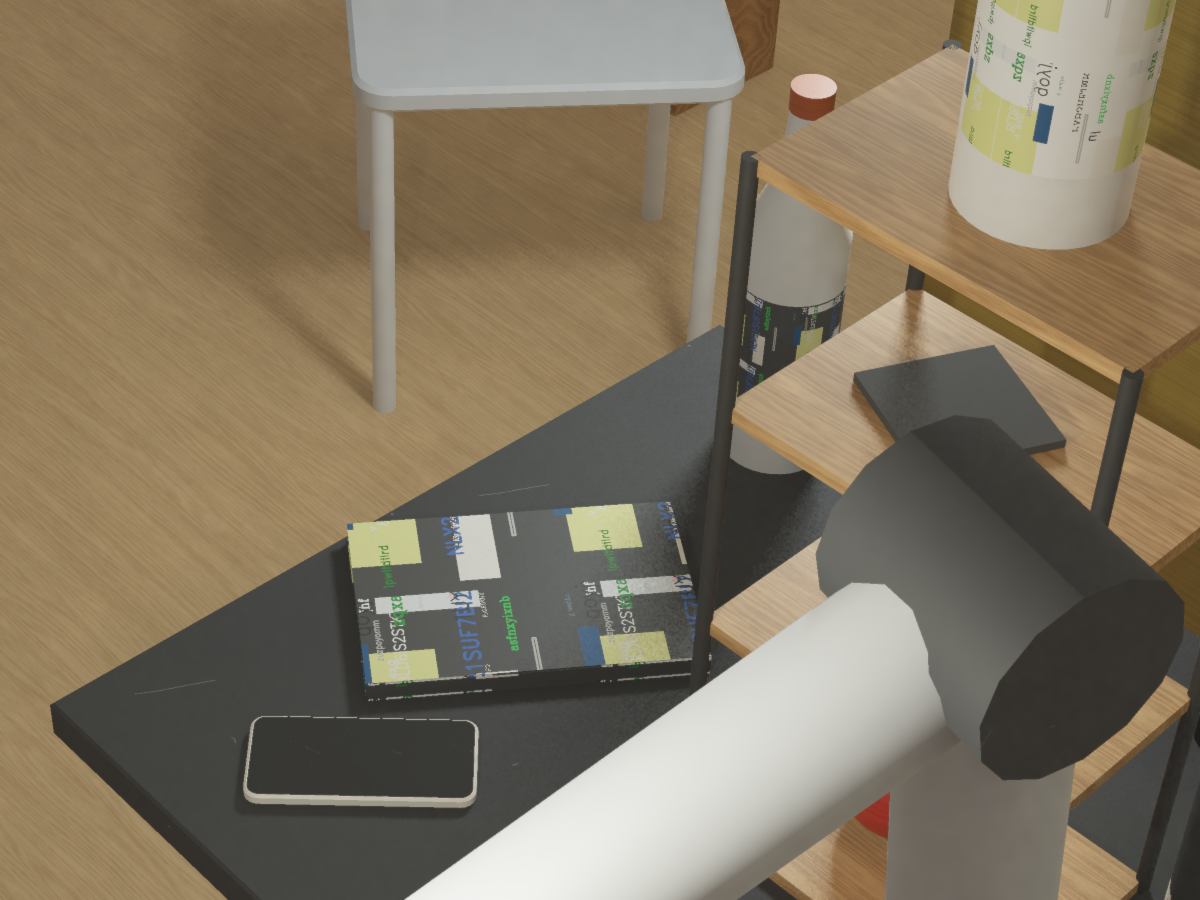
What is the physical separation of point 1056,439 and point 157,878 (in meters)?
1.417

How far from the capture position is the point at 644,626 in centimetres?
166.4

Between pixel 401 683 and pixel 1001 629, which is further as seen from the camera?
pixel 401 683

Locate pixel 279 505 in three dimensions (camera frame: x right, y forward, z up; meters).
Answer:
(-0.371, 2.926, -0.064)

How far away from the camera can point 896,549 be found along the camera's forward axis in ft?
3.140

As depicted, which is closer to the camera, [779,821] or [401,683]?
[779,821]

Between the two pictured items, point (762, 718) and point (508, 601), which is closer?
point (762, 718)

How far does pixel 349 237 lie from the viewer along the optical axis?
10.938 ft

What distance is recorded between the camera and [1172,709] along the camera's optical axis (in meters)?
1.413

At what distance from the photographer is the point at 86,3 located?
3753mm

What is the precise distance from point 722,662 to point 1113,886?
0.296 meters

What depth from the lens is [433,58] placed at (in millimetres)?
2816

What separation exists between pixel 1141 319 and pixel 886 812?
17.46 inches

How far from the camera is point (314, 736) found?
5.199 ft

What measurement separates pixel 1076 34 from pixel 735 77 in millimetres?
1714

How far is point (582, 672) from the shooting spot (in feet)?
5.365

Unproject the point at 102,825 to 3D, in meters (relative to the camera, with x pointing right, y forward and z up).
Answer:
(-0.501, 2.548, -0.378)
